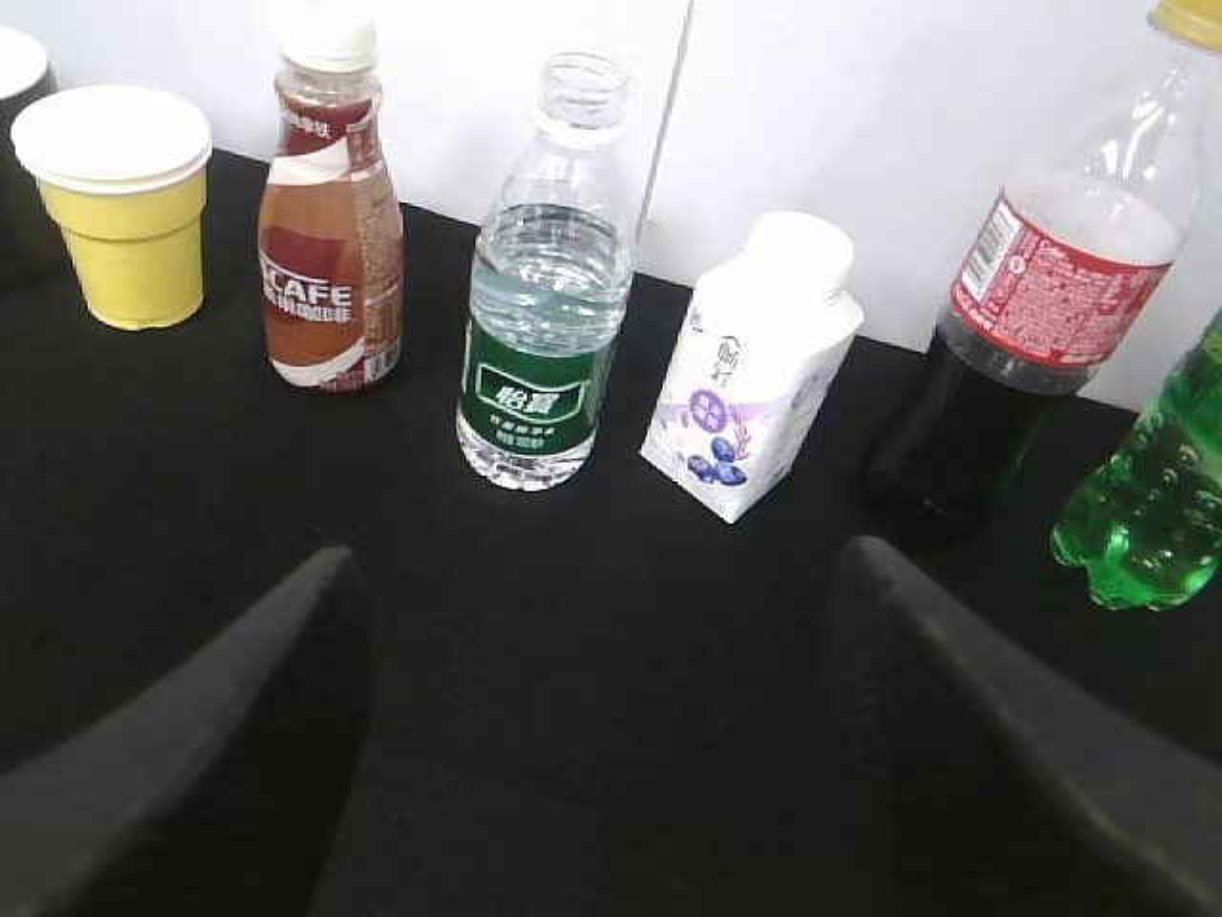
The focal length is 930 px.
- physical length of the cestbon: 16.6 cm
- estimated width of the cestbon: 5.8 cm
- estimated depth of the cestbon: 32.5 cm
